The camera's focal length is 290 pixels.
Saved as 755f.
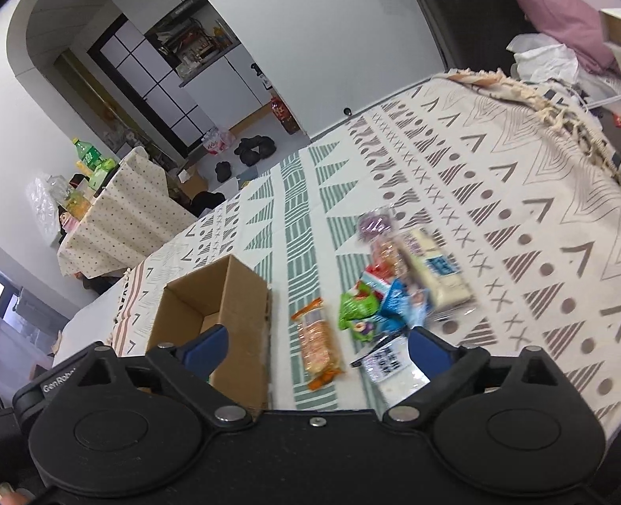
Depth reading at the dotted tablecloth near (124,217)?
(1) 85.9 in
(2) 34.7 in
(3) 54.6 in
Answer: (2) 34.7 in
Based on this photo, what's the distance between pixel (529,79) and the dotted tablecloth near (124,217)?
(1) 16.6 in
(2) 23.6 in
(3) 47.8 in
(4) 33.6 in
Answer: (3) 47.8 in
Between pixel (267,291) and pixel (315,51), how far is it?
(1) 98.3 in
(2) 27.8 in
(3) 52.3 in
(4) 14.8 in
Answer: (3) 52.3 in
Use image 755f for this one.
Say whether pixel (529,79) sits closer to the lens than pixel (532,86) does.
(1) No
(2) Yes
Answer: (1) No
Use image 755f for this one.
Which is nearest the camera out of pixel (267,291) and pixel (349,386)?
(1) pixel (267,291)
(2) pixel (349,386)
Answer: (2) pixel (349,386)
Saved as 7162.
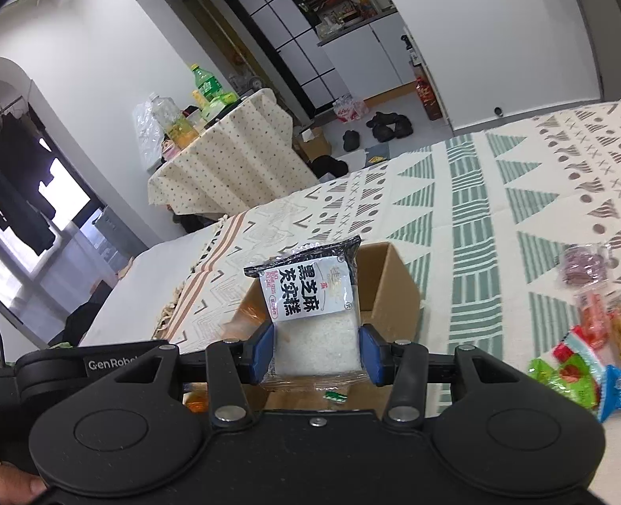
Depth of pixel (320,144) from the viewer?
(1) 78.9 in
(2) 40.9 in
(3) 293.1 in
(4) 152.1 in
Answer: (1) 78.9 in
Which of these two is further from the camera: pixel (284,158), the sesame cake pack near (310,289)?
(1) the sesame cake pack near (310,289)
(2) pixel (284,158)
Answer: (2) pixel (284,158)
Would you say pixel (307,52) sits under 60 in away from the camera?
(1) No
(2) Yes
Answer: (1) No
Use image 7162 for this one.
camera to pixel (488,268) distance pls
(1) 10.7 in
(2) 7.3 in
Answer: (1) 10.7 in
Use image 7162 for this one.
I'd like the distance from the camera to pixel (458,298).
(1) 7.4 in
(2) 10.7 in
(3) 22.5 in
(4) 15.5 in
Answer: (2) 10.7 in
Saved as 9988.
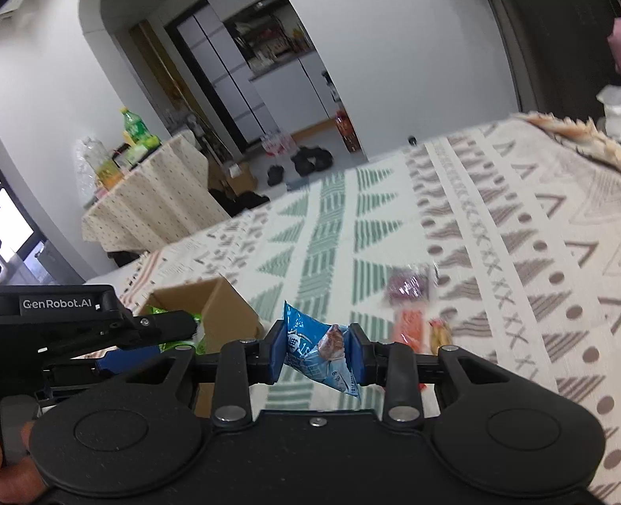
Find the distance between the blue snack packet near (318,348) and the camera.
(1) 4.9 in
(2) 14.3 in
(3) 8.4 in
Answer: (1) 4.9 in
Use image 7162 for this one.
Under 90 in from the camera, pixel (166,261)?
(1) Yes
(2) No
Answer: (1) Yes
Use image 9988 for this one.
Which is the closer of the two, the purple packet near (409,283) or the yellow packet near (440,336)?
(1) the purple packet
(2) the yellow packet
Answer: (2) the yellow packet
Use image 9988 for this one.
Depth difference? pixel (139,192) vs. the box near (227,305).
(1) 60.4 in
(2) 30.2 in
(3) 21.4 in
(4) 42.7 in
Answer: (3) 21.4 in
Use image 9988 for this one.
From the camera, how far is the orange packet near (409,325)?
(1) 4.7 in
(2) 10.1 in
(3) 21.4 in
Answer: (2) 10.1 in
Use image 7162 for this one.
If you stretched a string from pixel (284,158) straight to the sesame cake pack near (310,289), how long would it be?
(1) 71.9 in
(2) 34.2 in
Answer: (2) 34.2 in
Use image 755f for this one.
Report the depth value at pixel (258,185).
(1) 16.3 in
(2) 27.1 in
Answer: (2) 27.1 in
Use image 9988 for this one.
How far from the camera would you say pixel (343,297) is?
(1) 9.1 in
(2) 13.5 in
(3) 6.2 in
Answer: (2) 13.5 in
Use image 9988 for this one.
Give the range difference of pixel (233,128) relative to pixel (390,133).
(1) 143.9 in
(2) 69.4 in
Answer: (2) 69.4 in
